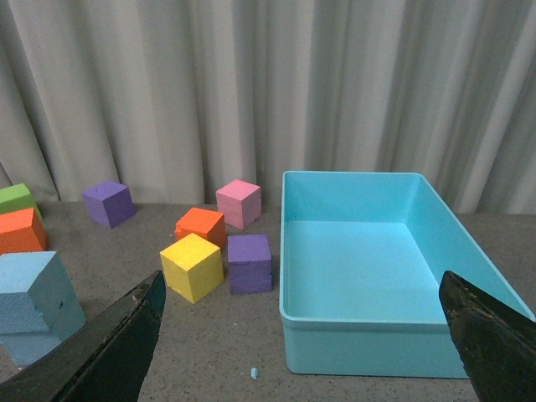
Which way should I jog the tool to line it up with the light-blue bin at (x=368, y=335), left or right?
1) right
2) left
1
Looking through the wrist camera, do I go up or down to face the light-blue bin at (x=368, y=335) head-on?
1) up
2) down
2
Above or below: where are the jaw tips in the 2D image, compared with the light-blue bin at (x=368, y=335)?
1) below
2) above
2
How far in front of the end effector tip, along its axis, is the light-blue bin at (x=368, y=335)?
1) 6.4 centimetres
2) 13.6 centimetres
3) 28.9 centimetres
2
